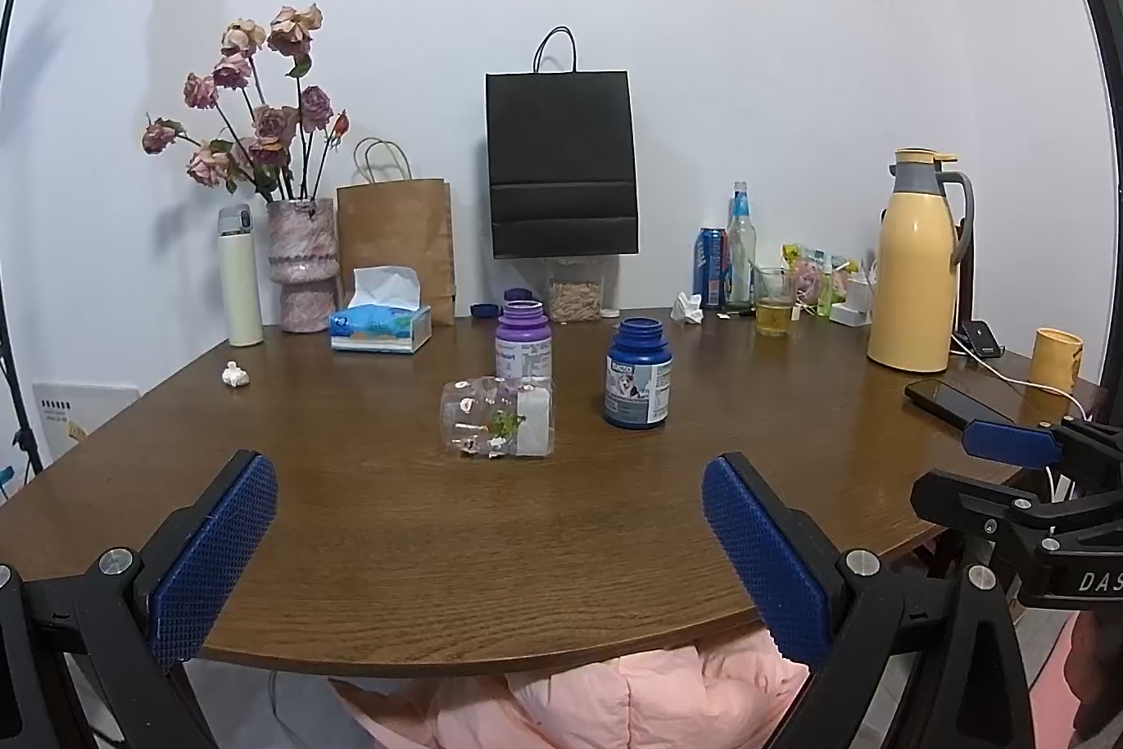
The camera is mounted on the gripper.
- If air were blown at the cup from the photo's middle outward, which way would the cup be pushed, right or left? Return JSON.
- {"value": "right"}
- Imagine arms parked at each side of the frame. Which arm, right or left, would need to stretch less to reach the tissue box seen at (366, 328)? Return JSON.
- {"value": "left"}
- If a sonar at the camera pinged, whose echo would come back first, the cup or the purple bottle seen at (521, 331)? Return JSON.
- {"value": "the purple bottle"}
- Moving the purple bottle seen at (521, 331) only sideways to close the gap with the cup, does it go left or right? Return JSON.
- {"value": "right"}
